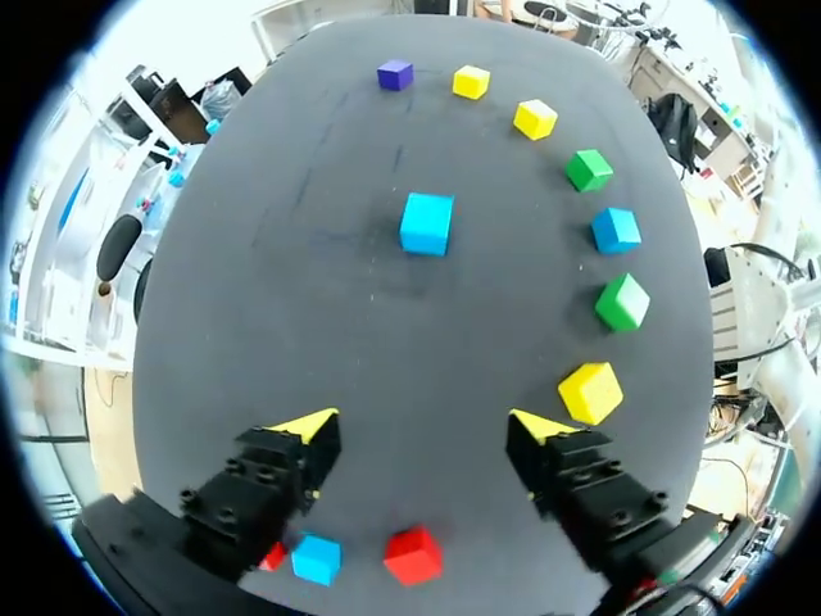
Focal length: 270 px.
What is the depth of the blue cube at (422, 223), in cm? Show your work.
True span ≈ 3.1 cm
Edges: (401, 220), (449, 227)
Apparent span = √((449 - 401)² + (227 - 220)²) = 49 px
Depth = focal length × true span / apparent span = 270 × 3.1 / 49 = 17.1 cm
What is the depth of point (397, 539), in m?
0.146
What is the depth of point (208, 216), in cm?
20.8
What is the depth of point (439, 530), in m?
0.151
